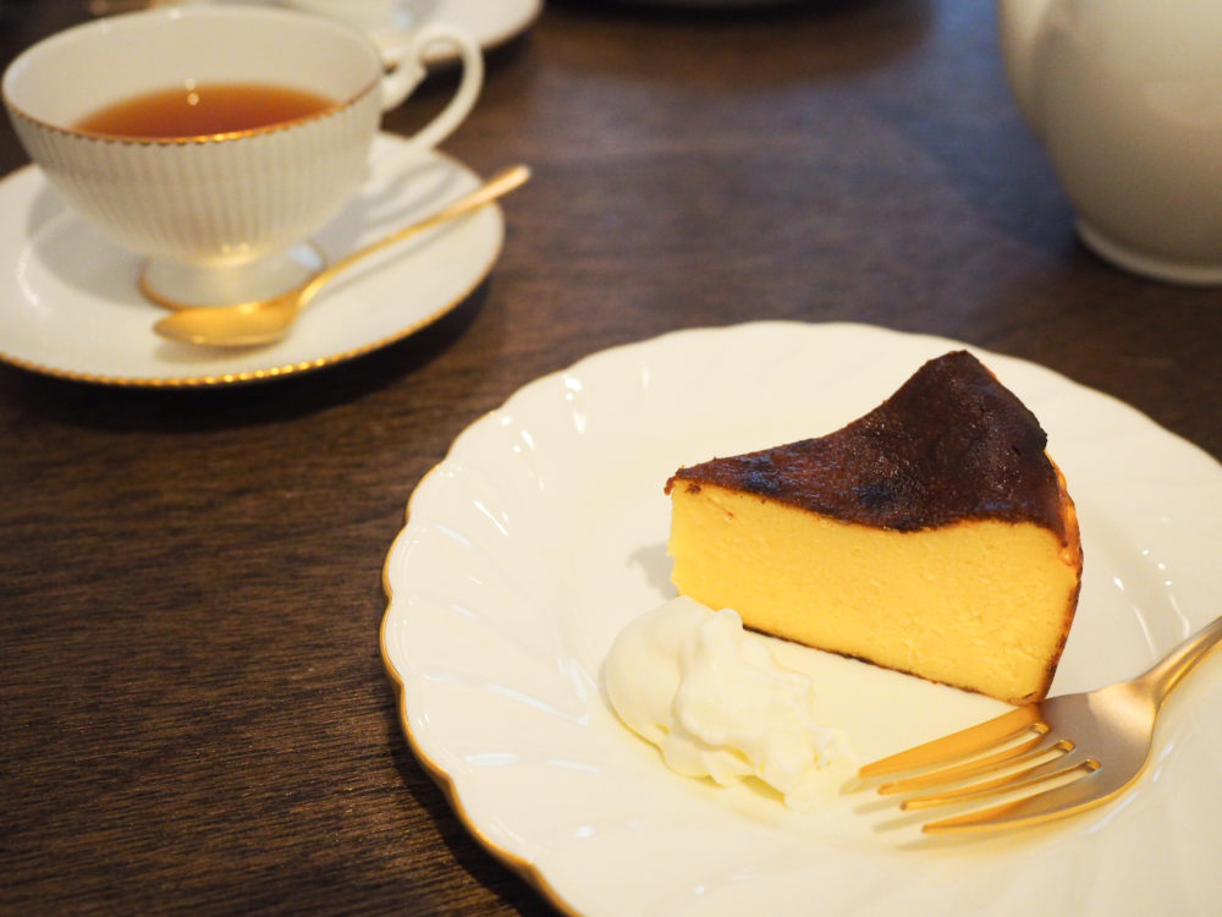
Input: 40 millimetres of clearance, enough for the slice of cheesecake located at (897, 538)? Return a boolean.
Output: false
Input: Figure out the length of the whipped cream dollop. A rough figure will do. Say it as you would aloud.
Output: forty-nine millimetres
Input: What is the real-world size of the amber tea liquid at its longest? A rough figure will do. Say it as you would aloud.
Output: sixty-eight millimetres
